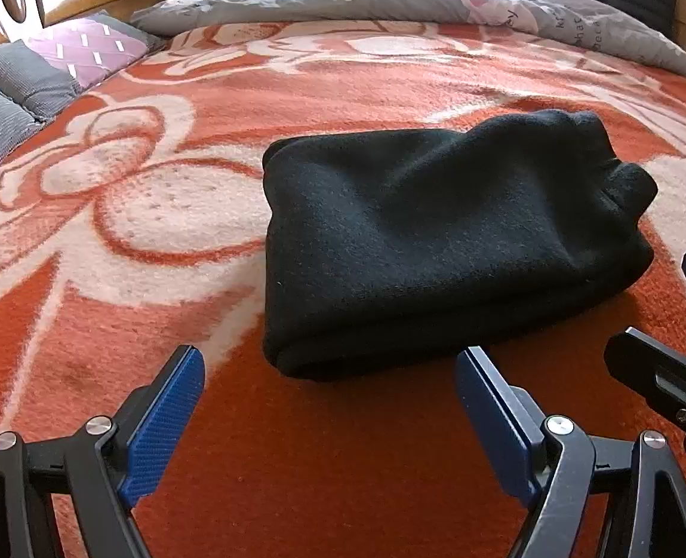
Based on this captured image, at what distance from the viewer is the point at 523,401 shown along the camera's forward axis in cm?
8.5

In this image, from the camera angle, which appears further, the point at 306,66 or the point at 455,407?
the point at 306,66

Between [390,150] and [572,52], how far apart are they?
85.2cm

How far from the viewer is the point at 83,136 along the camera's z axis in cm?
47.2

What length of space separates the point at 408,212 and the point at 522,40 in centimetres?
87.4

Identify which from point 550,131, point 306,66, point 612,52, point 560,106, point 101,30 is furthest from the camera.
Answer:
point 101,30

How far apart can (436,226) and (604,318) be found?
0.430ft

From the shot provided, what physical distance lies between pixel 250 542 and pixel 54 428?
135 mm

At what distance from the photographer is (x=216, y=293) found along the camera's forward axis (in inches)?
9.20

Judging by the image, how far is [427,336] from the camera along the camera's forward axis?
0.151 meters

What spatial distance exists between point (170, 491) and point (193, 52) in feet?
3.346

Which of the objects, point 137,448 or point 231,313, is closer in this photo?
point 137,448

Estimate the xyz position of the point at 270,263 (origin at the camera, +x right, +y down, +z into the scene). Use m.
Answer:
(-0.032, -0.007, 0.162)

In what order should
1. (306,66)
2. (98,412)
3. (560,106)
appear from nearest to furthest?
(98,412), (560,106), (306,66)

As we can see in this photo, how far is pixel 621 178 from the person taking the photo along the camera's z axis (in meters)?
0.166

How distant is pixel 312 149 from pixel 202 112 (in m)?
0.336

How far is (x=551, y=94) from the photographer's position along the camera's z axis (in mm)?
443

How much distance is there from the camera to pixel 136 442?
6.7 centimetres

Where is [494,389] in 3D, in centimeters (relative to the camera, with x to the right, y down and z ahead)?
(4.1, 3.1, 9.2)

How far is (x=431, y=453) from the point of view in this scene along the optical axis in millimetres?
151

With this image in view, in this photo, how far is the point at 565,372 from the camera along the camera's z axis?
0.169 m

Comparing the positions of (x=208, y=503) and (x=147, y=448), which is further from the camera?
(x=208, y=503)

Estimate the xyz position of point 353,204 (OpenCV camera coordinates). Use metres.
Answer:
(0.005, -0.038, 0.184)
